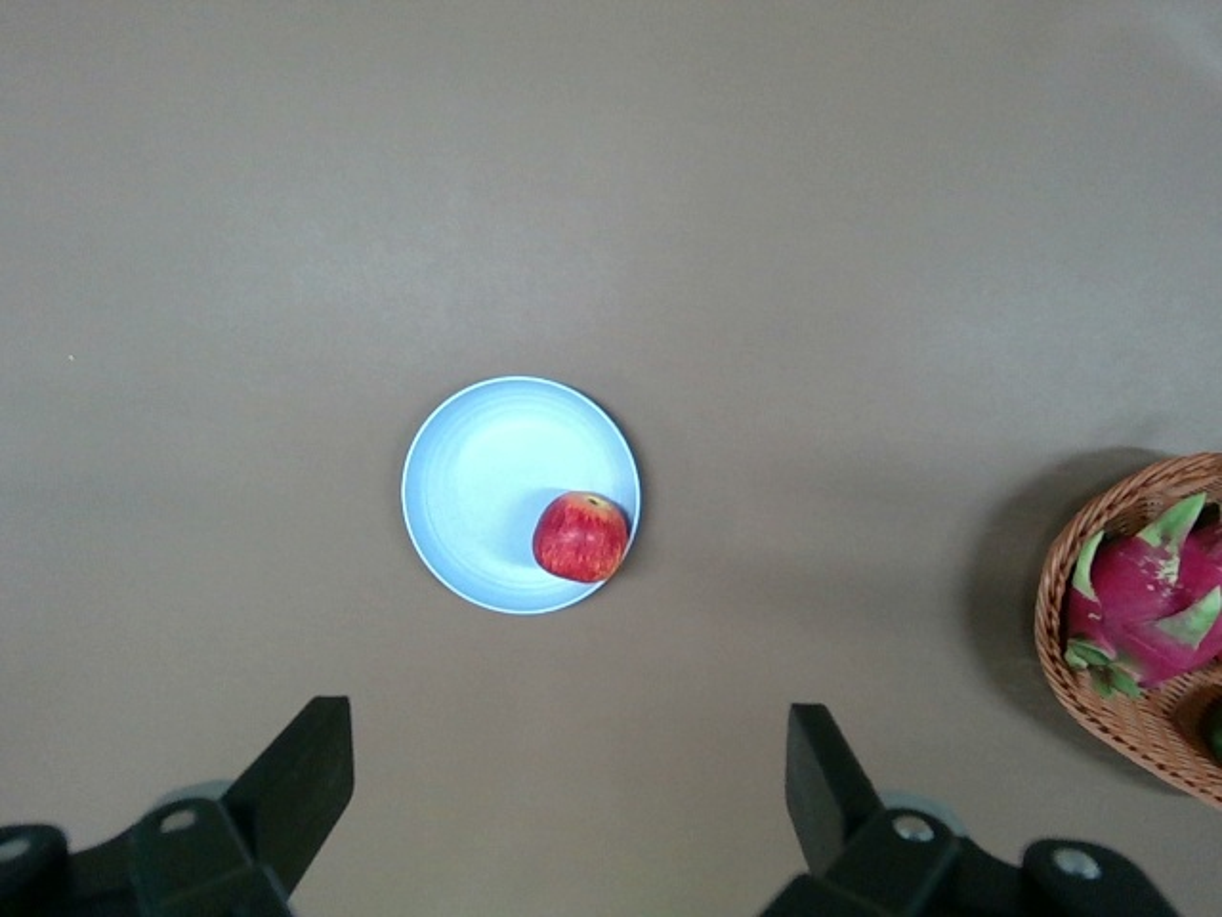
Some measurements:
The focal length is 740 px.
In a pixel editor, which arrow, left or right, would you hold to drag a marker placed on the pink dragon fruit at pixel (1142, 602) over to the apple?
left
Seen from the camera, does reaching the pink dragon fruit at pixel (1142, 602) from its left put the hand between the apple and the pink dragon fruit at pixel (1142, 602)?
yes
